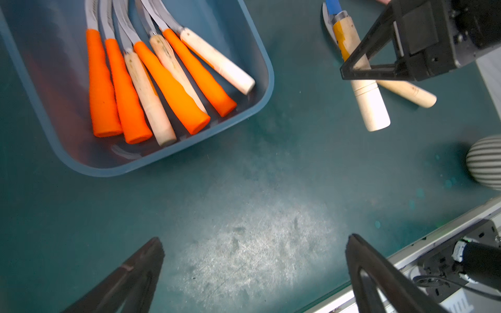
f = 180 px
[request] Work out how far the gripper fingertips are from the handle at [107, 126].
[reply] It's 9.3 in.
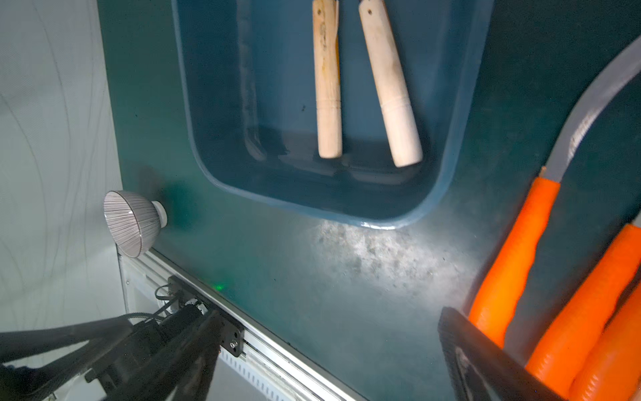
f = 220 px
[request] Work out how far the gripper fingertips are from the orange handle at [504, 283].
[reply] It's 6.9 in.
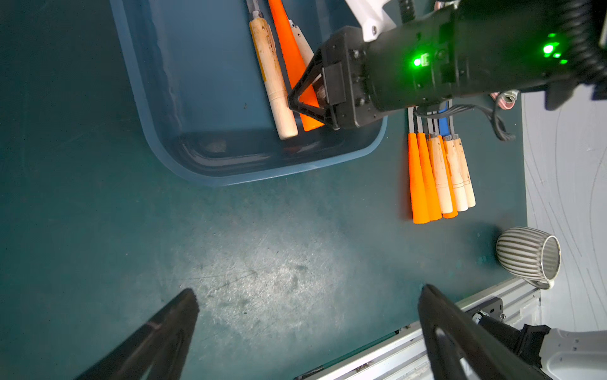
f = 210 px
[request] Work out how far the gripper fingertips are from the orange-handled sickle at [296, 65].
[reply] It's 9.7 in.
